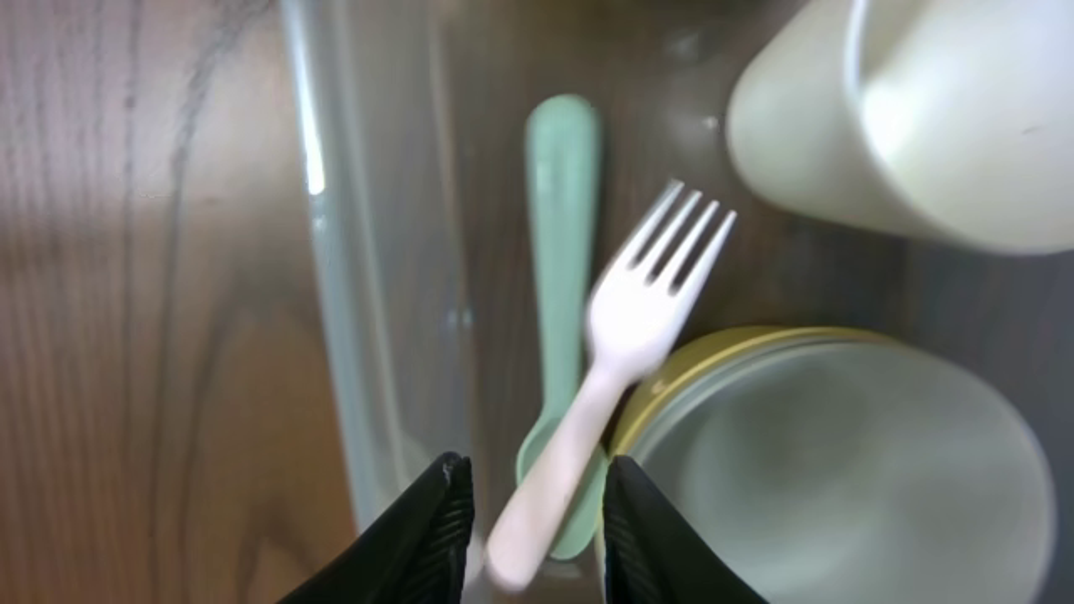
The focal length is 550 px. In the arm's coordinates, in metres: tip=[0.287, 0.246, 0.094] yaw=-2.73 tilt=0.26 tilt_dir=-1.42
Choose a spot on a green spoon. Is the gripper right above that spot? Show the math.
Green spoon: pixel (561, 126)
Going straight down, the gripper lands at: (513, 343)
Error right in the image ≈ 0.015 m
Error up in the image ≈ 0.076 m
Image right, in the arm's axes = (cos(yaw), sin(yaw)) = (cos(-2.73), sin(-2.73)) = (-0.916, -0.400)
Image up, in the arm's axes = (-sin(yaw), cos(yaw)) = (0.400, -0.916)
Move = error right · image right + error up · image up = 0.015 · (-0.916, -0.400) + 0.076 · (0.400, -0.916) = (0.017, -0.076) m
Target = tip + move = (0.287, 0.246) + (0.017, -0.076) = (0.304, 0.170) m
Length of the move = √(0.017² + (-0.076)²) = 0.078 m
Lined up (within 0.02 m)? 0.078 ≥ 0.02, so no
